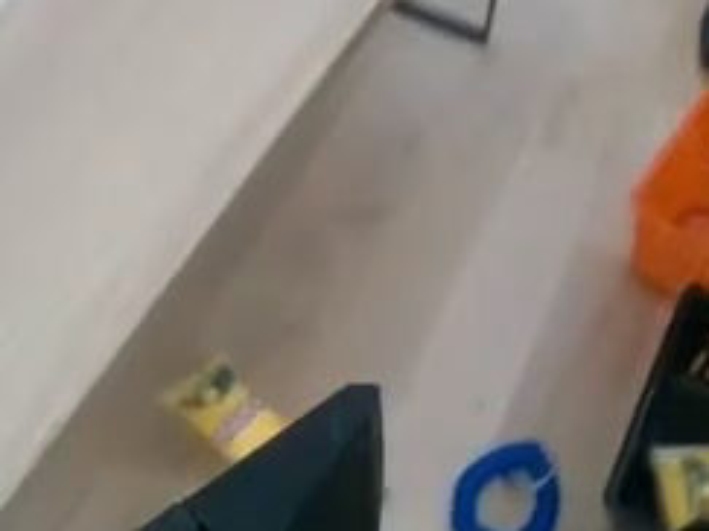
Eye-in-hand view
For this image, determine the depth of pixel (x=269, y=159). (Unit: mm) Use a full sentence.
From the viewpoint of this photo, pixel (x=269, y=159) is 305 mm away.
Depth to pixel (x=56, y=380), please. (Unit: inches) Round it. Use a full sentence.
Looking through the camera, pixel (x=56, y=380) is about 10 in away.
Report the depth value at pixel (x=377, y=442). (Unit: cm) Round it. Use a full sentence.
Measured from the camera, pixel (x=377, y=442) is 10 cm away.
